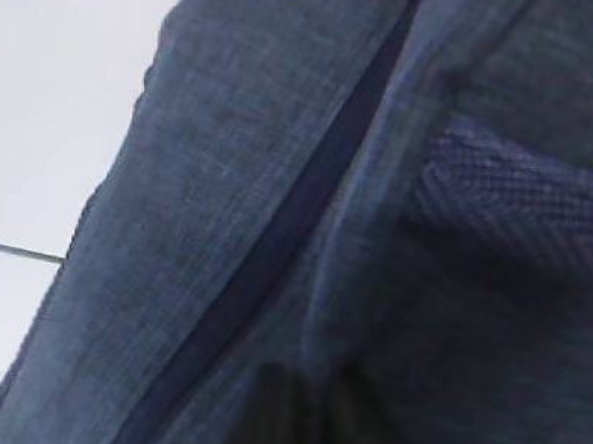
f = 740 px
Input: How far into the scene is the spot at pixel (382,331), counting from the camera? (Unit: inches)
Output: approx. 4.7 in
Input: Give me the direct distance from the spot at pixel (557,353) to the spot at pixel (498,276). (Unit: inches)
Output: approx. 0.6 in
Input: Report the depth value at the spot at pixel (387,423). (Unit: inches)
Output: approx. 3.8 in
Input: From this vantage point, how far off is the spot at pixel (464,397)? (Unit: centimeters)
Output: approx. 12.0 cm
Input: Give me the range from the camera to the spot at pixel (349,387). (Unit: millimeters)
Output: approx. 106 mm
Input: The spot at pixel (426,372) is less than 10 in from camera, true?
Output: yes
